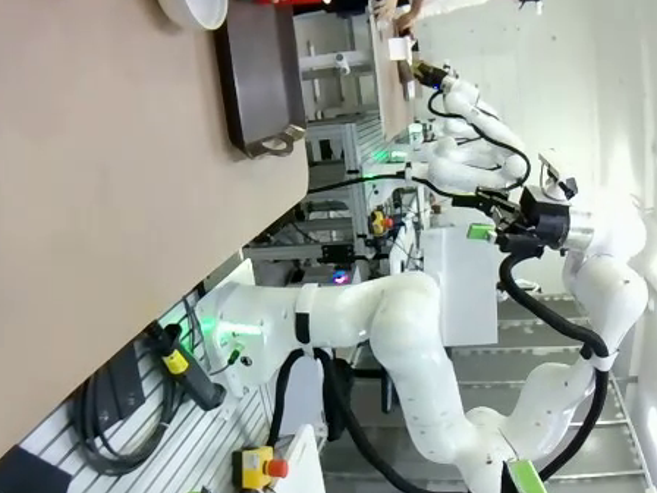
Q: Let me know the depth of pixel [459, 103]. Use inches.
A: 85.3 in, roughly.
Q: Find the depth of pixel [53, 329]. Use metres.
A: About 0.444 m from the camera.
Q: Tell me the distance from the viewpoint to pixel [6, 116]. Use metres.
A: I'd say 0.383 m.
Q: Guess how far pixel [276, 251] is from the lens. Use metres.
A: 2.328 m from the camera.
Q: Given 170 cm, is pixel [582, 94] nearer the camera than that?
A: no
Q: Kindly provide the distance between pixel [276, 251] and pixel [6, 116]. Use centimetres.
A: Just about 195.0 cm.
